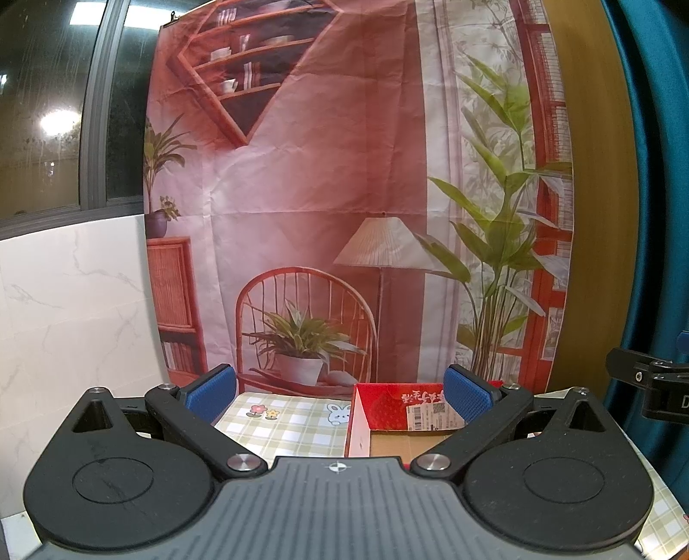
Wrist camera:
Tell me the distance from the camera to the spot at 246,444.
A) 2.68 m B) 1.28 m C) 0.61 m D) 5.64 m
C
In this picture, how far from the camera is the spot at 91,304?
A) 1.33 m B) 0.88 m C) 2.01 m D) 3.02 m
B
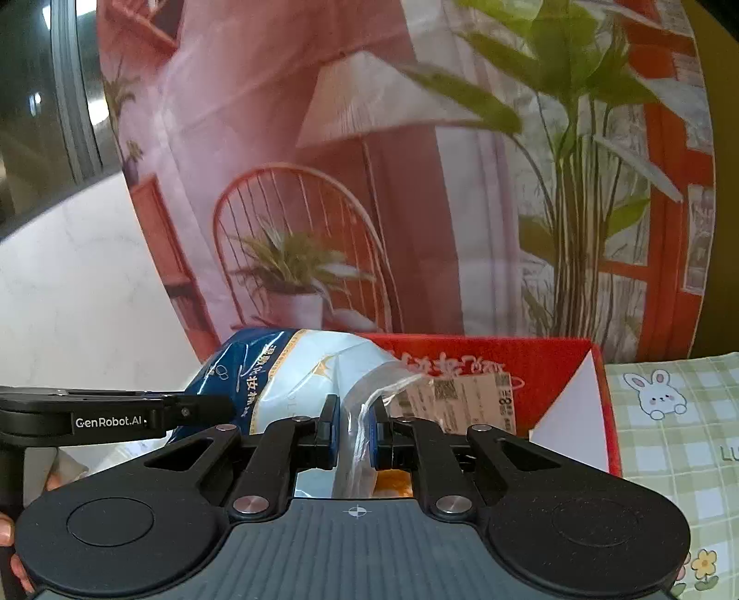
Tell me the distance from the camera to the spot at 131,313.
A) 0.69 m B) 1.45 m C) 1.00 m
C
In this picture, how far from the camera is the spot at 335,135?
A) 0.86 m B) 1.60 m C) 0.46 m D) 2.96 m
C
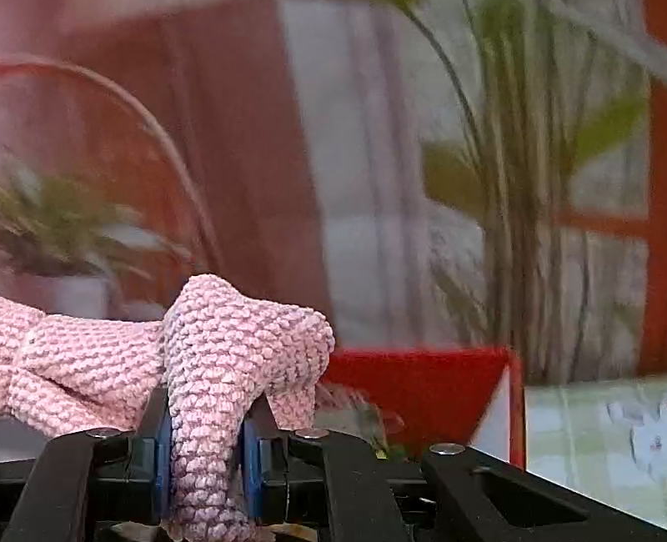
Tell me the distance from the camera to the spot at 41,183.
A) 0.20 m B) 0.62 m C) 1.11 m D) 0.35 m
B
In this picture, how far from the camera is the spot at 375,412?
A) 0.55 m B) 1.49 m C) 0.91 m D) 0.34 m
D
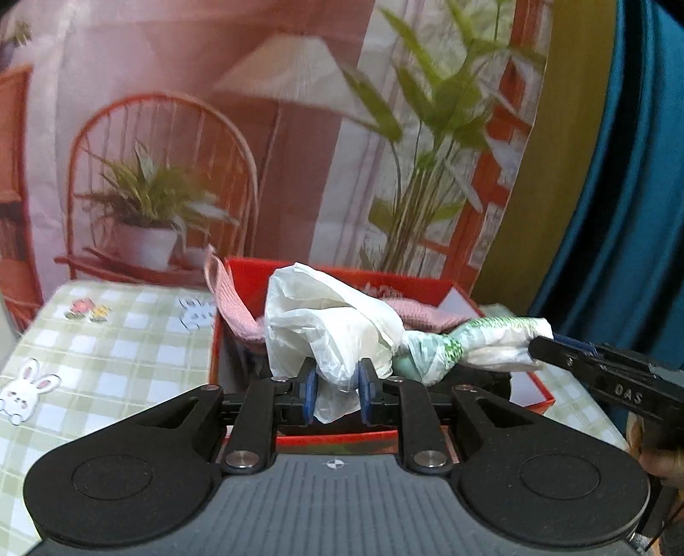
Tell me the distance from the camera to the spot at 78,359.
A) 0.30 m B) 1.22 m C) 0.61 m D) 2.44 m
A
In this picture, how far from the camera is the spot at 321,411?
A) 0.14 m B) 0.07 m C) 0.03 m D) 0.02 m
A
